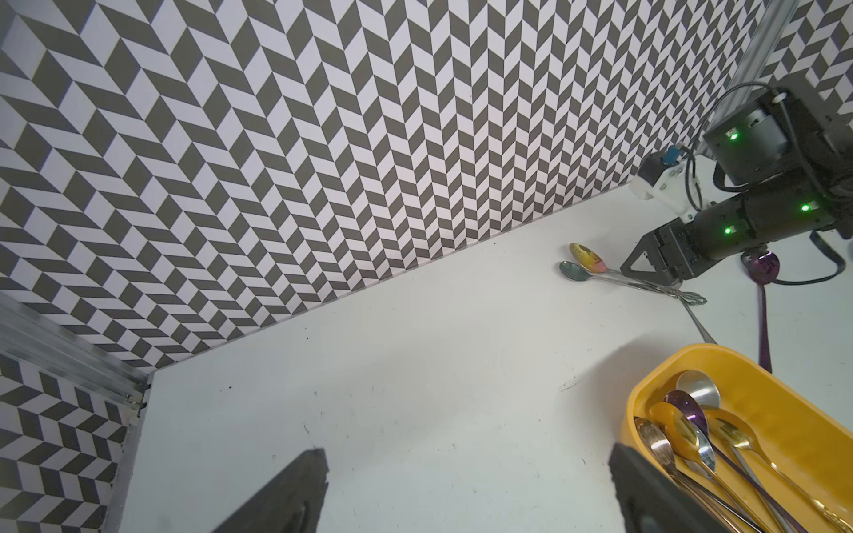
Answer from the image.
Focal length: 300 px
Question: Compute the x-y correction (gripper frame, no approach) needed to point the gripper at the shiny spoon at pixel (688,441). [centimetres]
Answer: right by 24.6 centimetres and down by 18.4 centimetres

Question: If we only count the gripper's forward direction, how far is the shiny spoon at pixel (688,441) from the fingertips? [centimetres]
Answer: 13.8 centimetres

